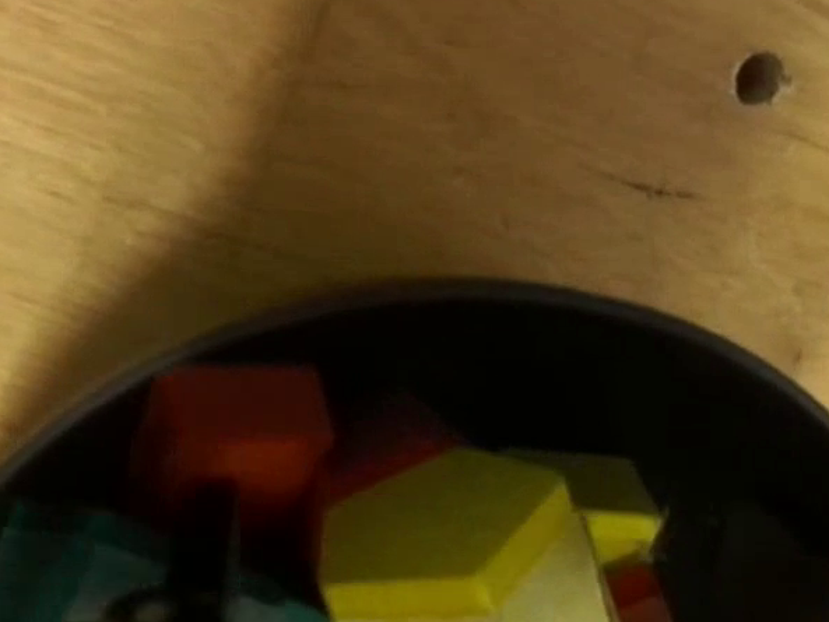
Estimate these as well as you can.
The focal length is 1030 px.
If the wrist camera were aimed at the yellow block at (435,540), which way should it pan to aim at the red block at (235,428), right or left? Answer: left
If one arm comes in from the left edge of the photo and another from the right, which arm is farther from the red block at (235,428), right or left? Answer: right
